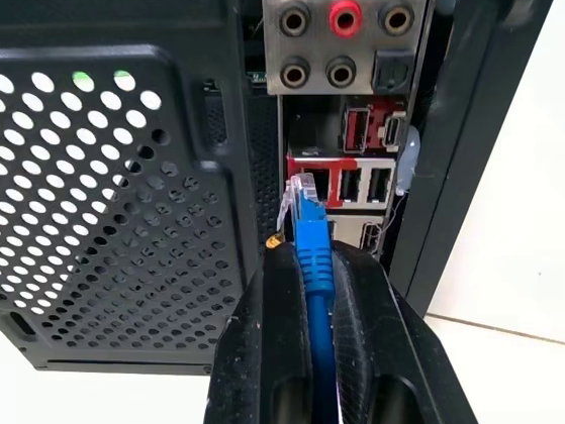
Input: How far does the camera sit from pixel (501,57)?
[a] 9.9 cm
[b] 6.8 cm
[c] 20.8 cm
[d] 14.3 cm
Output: [a]
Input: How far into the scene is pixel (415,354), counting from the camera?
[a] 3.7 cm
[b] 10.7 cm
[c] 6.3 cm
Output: [c]
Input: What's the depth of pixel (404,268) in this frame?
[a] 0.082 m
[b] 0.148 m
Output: [b]
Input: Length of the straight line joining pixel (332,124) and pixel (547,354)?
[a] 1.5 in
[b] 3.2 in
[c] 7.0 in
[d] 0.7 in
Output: [c]
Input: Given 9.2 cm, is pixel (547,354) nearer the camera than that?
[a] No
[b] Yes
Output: [a]
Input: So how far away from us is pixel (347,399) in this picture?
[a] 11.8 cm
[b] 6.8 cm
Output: [b]
